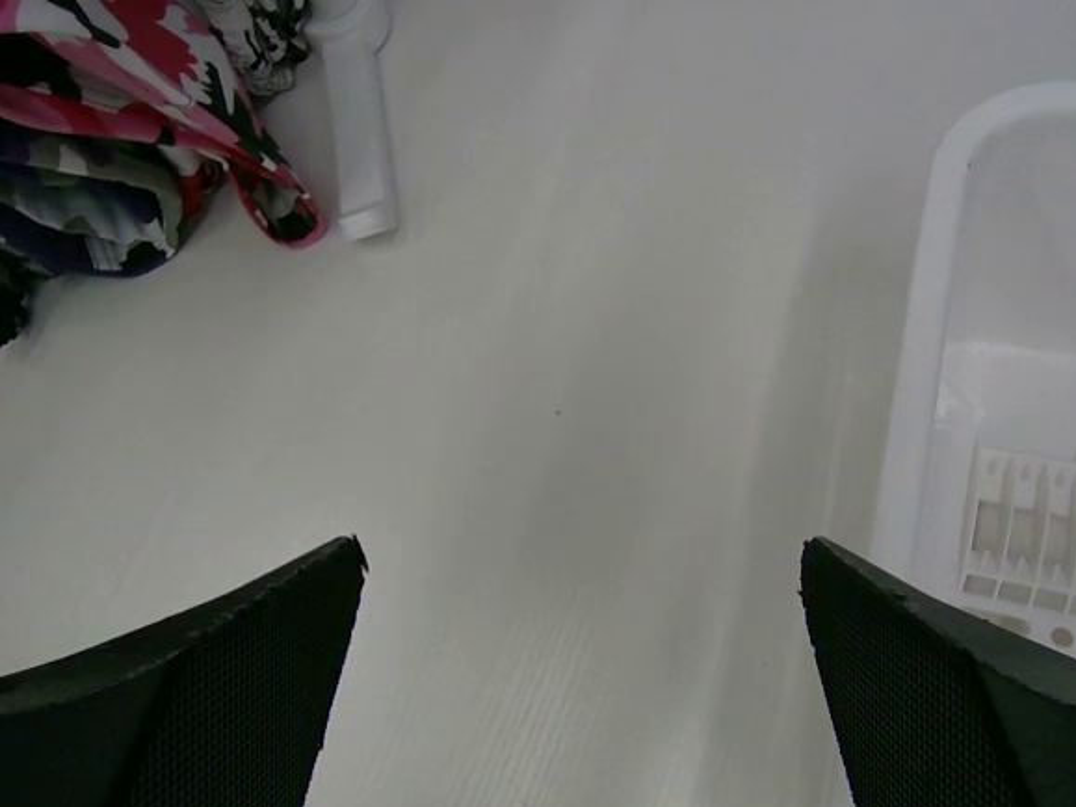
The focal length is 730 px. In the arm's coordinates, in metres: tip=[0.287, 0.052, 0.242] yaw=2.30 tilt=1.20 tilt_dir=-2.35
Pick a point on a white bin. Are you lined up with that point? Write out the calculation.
White bin: at (1034, 502)
Going straight down, the gripper lands at: (645, 637)
Error right in the image: about 0.185 m
Error up in the image: about 0.057 m
Image right, in the arm's axes = (cos(yaw), sin(yaw)) = (cos(2.30), sin(2.30)) = (-0.666, 0.746)
Image up, in the arm's axes = (-sin(yaw), cos(yaw)) = (-0.746, -0.666)
Move = error right * image right + error up * image up = 0.185 * (-0.666, 0.746) + 0.057 * (-0.746, -0.666) = (-0.166, 0.100) m
Goal = tip + move = (0.287, 0.052) + (-0.166, 0.100) = (0.121, 0.152) m
Distance to move = sqrt((-0.166)^2 + 0.100^2) = 0.194 m
Lined up (within 0.02 m)? 0.194 >= 0.02, so no
